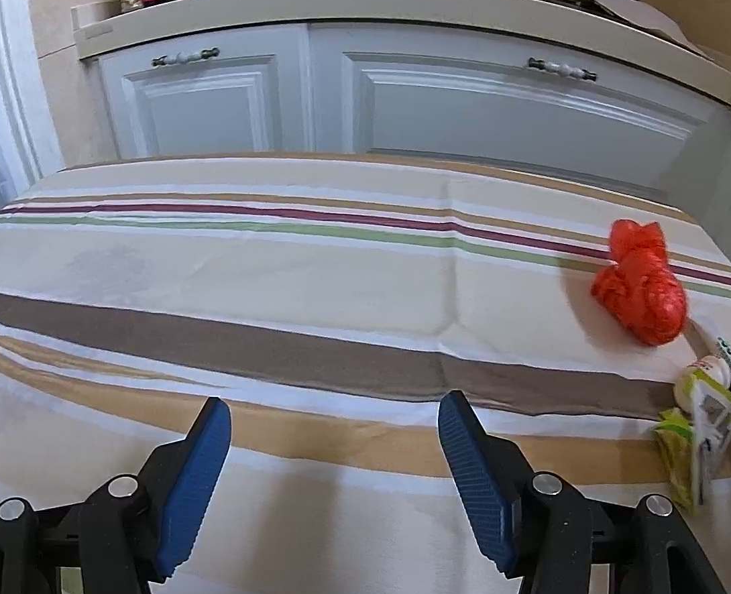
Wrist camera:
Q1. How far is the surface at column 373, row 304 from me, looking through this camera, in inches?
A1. 8.7 inches

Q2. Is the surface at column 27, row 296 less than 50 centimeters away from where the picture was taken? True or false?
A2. true

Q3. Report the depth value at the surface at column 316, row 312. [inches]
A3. 8.4 inches

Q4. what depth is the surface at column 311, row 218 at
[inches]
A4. 11.3 inches

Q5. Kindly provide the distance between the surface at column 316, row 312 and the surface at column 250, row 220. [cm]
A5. 10.9 centimeters

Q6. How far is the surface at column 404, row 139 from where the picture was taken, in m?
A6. 0.638 meters

